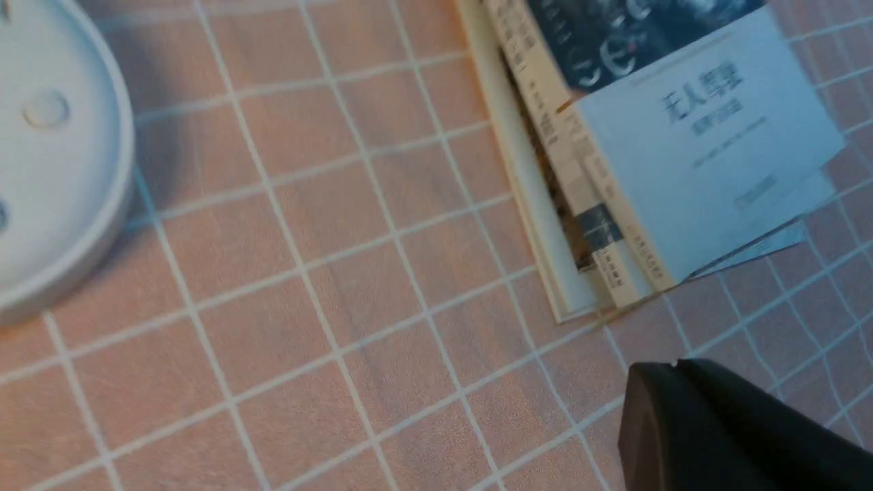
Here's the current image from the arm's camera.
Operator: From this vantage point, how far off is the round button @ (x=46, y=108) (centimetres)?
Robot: 21 cm
